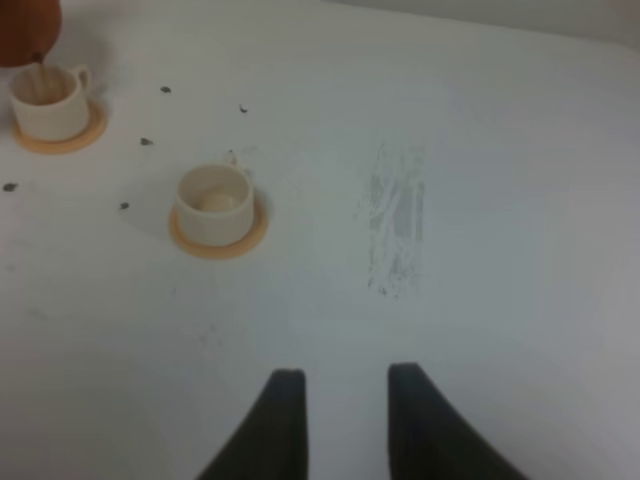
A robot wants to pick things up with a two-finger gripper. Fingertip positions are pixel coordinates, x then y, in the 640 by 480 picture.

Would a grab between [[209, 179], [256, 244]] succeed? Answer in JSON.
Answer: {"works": true}

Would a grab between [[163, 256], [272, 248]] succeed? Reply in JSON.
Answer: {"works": false, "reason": "slips"}

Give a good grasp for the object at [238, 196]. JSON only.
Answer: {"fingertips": [[163, 220], [267, 213]]}

